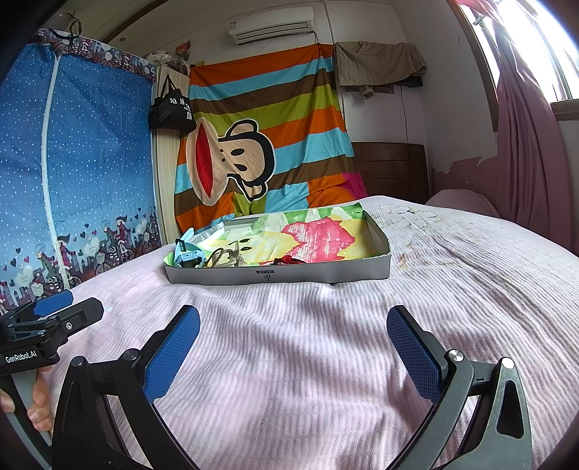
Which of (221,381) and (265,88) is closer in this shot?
(221,381)

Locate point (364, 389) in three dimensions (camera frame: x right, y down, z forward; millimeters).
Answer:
(53, 105, 129)

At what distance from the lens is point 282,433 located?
0.106 meters

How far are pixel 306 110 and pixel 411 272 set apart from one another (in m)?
1.589

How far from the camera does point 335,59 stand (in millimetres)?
1326

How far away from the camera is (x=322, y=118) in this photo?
1.421m

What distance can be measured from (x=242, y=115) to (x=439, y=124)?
148.7 cm

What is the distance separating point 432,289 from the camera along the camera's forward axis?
0.195 metres

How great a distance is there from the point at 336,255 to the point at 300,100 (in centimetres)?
157.0

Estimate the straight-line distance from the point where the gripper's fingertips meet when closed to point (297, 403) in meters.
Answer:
0.079

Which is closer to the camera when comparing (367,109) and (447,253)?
(447,253)

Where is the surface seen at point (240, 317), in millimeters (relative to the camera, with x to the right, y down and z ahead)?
(-51, 75, 215)

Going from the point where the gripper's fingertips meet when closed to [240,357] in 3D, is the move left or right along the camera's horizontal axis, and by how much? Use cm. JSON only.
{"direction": "left", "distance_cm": 4.6}

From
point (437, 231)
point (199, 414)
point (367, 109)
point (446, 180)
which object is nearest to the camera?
point (199, 414)

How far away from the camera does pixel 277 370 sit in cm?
15.8

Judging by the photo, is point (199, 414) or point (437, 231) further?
point (437, 231)

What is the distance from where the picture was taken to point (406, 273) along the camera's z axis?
0.833 ft

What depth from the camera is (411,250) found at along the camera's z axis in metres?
0.305

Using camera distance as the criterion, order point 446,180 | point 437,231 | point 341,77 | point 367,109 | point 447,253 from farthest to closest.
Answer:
point 367,109 > point 341,77 > point 446,180 > point 437,231 > point 447,253

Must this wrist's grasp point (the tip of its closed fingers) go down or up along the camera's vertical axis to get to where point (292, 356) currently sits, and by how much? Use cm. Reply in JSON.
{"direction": "down", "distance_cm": 5.5}

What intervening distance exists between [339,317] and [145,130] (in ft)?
4.613

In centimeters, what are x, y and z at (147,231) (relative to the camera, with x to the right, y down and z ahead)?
(-79.6, -7.0, 105.3)

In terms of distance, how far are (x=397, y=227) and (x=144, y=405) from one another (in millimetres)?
448

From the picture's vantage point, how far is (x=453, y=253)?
0.246 metres

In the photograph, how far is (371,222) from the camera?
396mm

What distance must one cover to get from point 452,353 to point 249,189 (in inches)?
57.86

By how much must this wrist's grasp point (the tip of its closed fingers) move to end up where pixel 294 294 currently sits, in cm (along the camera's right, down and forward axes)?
(0.3, 2.1, 11.9)
